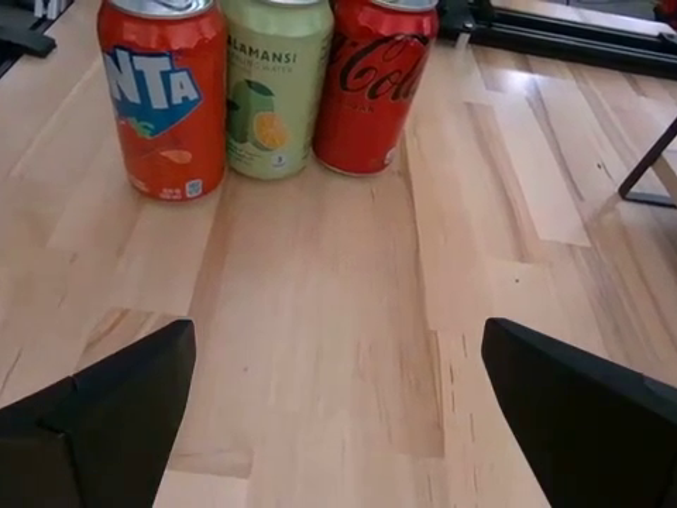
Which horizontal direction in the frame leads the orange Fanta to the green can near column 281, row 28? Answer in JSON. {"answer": "right"}
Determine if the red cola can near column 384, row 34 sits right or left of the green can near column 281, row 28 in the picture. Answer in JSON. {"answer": "right"}
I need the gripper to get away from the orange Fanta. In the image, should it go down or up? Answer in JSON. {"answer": "down"}
